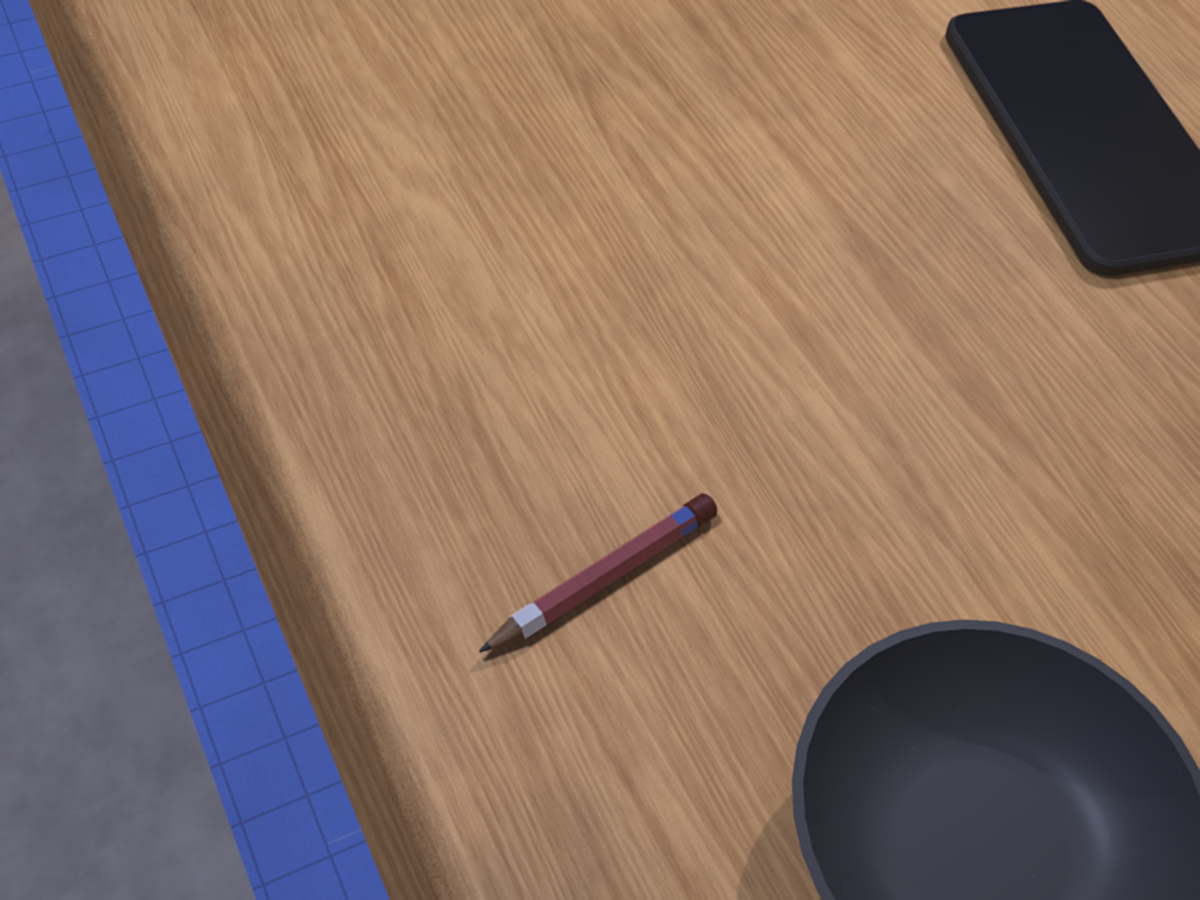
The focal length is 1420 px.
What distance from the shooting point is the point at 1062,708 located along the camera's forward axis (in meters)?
0.404

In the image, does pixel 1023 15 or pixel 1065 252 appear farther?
pixel 1023 15

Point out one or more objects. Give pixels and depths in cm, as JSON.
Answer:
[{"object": "phone", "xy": [1087, 132], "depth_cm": 55.6}]

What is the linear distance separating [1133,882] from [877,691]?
0.083m

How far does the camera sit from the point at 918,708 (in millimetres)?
406

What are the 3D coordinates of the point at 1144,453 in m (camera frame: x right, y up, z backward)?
(0.183, -0.001, -0.477)

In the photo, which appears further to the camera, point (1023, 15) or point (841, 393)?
point (1023, 15)

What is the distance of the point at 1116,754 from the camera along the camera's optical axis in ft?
1.301

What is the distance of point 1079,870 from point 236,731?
0.807 feet

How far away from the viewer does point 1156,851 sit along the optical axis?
38.1cm

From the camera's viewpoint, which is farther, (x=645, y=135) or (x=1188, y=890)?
(x=645, y=135)

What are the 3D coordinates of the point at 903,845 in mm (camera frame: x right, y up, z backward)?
(83, -108, -388)

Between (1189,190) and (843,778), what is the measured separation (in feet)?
0.945

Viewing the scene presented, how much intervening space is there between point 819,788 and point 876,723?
0.031m

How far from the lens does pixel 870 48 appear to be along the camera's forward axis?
1.937 feet

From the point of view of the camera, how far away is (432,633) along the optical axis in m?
0.421

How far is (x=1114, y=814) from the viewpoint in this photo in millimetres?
393

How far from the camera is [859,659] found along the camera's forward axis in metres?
0.394
